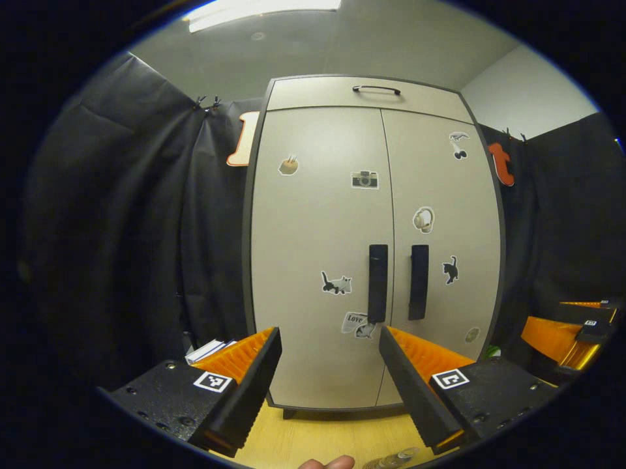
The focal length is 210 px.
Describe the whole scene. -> A pale two-door cabinet with dark handles and various stickers stands in the middle, with black curtains on either side. Two black and orange gripper jaws reach in from the bottom of the view. A bright light shines from the ceiling, and fingertips are visible at the bottom edge.
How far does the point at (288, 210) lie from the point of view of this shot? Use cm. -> 36.1 cm.
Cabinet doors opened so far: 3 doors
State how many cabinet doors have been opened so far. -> So far, 3 doors have been opened.
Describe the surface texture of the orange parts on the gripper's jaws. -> Ridged, with parallel lines
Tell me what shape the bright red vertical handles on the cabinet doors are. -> They're black, not red, and are long rectangles.
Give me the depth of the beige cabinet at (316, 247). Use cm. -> 35.1 cm.
